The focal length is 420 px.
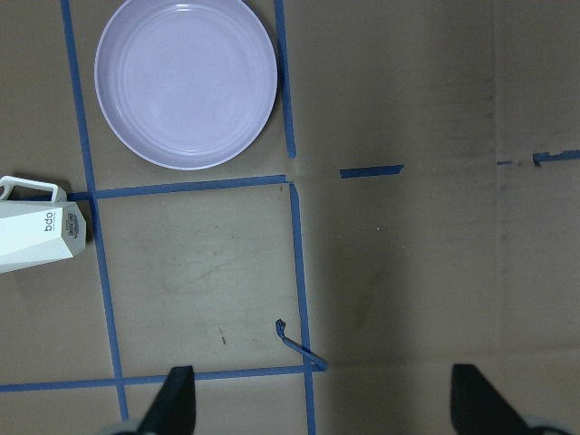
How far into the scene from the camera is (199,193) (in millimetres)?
494

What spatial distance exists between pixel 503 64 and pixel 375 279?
282 mm

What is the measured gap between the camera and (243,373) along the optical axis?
526 millimetres

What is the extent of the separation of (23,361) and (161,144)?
1.081 feet

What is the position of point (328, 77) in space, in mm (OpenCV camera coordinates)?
(41, -159, 472)

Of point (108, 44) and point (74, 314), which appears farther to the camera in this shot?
point (74, 314)

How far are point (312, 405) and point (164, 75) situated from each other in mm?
434

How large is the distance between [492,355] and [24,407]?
59.7 centimetres

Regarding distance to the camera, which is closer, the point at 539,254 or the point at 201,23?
the point at 201,23

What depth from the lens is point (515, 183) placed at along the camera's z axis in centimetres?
48.6

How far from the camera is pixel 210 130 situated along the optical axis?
477 millimetres

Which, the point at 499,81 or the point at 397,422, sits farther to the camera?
the point at 397,422

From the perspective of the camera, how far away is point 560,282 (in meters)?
0.50

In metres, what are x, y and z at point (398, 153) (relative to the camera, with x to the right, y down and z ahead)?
(0.122, -0.076, 0.483)

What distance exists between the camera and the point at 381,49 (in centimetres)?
46.7

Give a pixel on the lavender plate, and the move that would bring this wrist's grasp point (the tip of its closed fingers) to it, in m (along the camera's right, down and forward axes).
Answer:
(186, 82), offset (-0.131, -0.211, 0.311)

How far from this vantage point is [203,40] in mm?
464

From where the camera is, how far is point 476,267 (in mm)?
501
